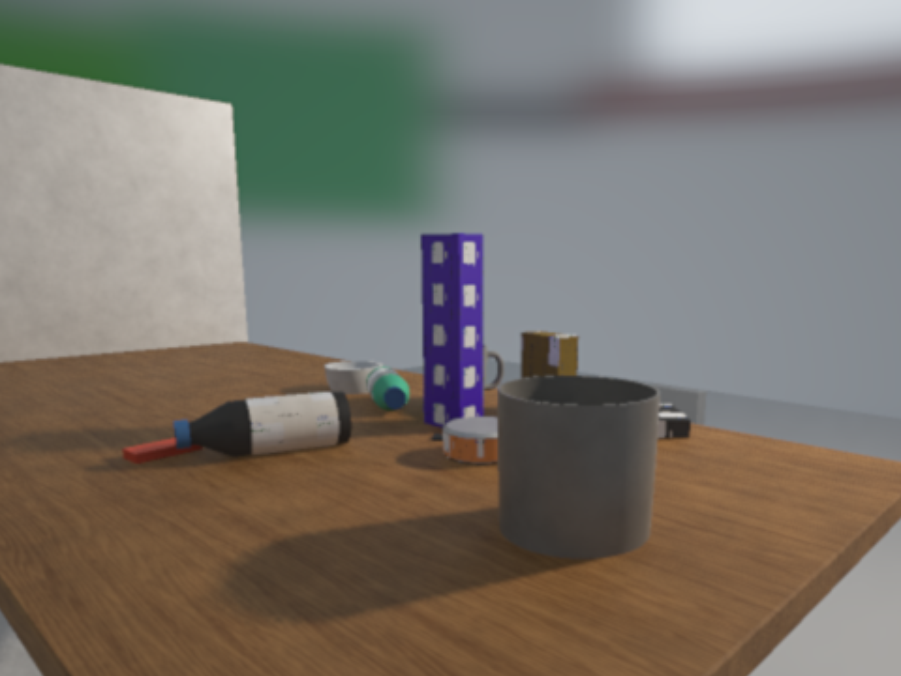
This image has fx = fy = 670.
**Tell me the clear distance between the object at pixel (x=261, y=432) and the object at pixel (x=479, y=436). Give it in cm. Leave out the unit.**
10.8

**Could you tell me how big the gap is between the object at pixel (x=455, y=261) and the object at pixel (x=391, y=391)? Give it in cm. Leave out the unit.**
4.8

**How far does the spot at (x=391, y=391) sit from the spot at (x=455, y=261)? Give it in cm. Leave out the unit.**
21.3

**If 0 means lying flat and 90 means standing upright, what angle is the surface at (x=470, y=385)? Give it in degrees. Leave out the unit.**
90

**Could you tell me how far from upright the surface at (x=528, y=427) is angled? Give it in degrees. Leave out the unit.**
0

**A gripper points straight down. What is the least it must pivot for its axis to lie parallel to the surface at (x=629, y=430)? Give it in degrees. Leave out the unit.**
0

